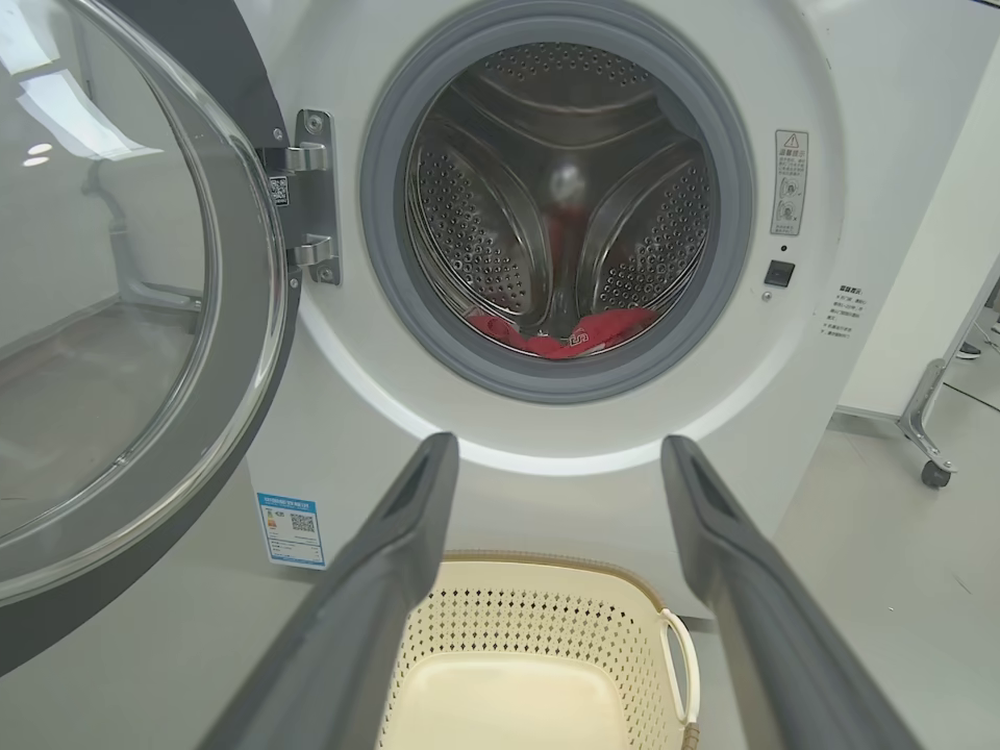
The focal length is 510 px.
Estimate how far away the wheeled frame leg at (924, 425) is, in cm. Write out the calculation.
Actual size ≈ 24.2 cm
Edges: (920, 379), (931, 486)
Size in pixels = √((931 - 920)² + (486 - 379)²) = 108 px
Distance from the camera = focal length × actual size / size in pixels = 510 × 24.2 / 108 = 114.3 cm
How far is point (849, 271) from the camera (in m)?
0.416
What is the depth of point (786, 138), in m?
0.387
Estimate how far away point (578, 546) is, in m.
0.571
